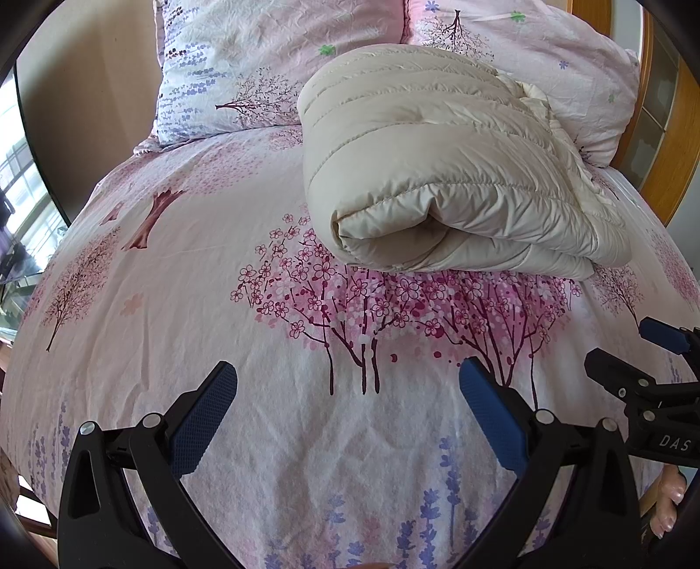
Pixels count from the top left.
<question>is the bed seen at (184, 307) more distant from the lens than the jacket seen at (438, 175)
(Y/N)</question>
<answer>Y</answer>
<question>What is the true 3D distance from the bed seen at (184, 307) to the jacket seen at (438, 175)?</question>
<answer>16.9 cm</answer>
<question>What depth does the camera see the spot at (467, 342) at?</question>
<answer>14.4 cm</answer>
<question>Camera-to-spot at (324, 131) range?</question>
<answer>13.7 cm</answer>
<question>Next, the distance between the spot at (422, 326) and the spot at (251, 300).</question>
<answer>10.5 cm</answer>
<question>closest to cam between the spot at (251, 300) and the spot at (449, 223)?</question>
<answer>The spot at (449, 223)</answer>
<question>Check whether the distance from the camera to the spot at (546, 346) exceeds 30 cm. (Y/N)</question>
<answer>N</answer>
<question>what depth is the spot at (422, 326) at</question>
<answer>15.1 cm</answer>
